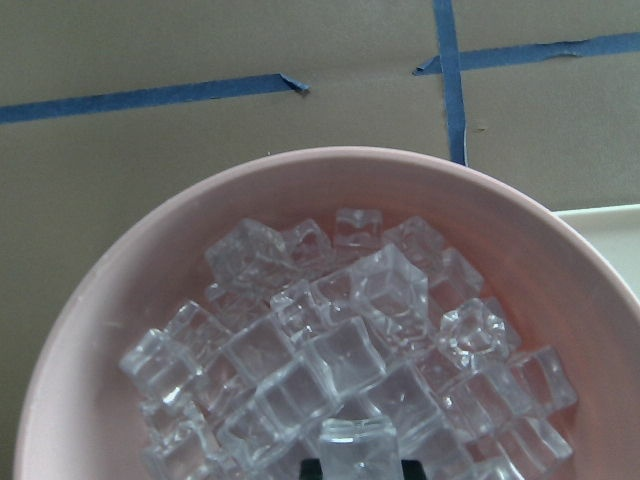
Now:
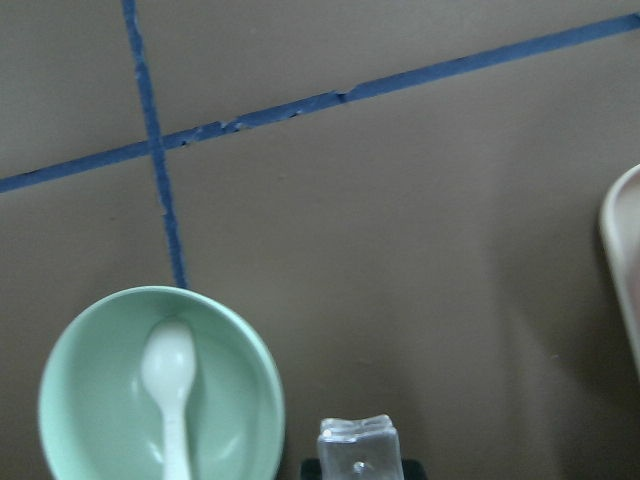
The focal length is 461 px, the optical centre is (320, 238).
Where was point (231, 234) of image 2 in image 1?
out of view
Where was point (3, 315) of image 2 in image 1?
out of view
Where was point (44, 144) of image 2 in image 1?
out of view
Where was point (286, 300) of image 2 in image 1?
out of view
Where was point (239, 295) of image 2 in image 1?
out of view
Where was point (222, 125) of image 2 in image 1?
out of view
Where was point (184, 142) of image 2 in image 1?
out of view
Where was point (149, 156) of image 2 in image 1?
out of view
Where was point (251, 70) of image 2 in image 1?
out of view
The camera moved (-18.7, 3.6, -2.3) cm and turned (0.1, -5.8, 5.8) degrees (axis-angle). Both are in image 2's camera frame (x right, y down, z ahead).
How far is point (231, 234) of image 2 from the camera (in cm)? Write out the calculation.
Same point in image 1: out of view, so can't triangulate
Depth by eye ≈ 30.5 cm
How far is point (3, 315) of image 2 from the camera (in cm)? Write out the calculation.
Same point in image 1: out of view, so can't triangulate
Depth by eye ≈ 32.7 cm
